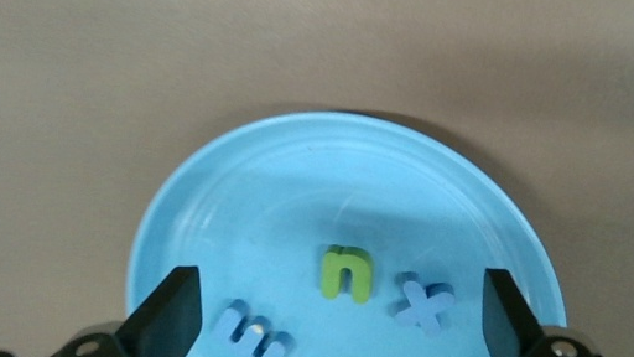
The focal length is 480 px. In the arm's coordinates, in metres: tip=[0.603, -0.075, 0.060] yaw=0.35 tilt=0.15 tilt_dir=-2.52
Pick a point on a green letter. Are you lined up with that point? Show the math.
Green letter: at (341, 257)
Where the gripper would land: (369, 228)
Offset right in the picture ≈ -0.013 m
Offset up in the picture ≈ -0.011 m
Picture right, in the arm's axes = (cos(yaw), sin(yaw)) = (cos(0.35), sin(0.35)) = (0.939, 0.343)
Picture up, in the arm's axes = (-sin(yaw), cos(yaw)) = (-0.343, 0.939)
Move = offset right × picture right + offset up × picture up = -0.013 × (0.939, 0.343) + (-0.011) × (-0.343, 0.939) = (-0.008, -0.015) m
New position = tip + move = (0.603, -0.075) + (-0.008, -0.015) = (0.595, -0.090) m
Length of the move = √((-0.008)² + (-0.015)²) = 0.017 m
Lined up (within 0.02 m)? 0.017 < 0.02, so yes
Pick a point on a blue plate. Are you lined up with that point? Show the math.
Blue plate: at (289, 187)
Where the gripper would land: (369, 228)
Offset right in the picture ≈ -0.038 m
Offset up in the picture ≈ 0.019 m
Picture right, in the arm's axes = (cos(yaw), sin(yaw)) = (cos(0.35), sin(0.35)) = (0.939, 0.343)
Picture up, in the arm's axes = (-sin(yaw), cos(yaw)) = (-0.343, 0.939)
Move = offset right × picture right + offset up × picture up = -0.038 × (0.939, 0.343) + 0.019 × (-0.343, 0.939) = (-0.042, 0.005) m
New position = tip + move = (0.603, -0.075) + (-0.042, 0.005) = (0.561, -0.070) m
Length of the move = √((-0.042)² + 0.005²) = 0.042 m
Lined up (within 0.02 m)? 0.042 ≥ 0.02, so no
